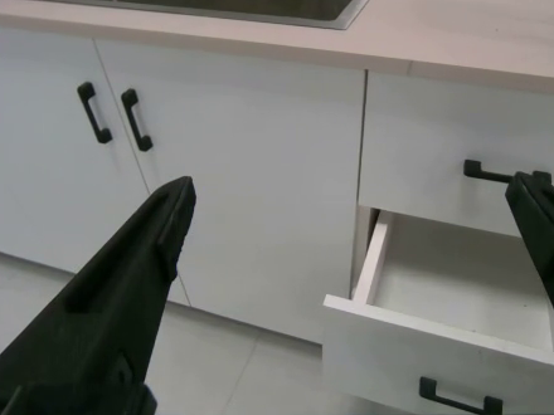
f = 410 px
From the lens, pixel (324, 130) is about 55.3 centimetres away.
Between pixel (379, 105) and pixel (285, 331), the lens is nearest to pixel (379, 105).
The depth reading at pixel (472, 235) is 77.3 centimetres.
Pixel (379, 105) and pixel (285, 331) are 58.0 centimetres apart.
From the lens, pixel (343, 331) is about 50.7 centimetres away.
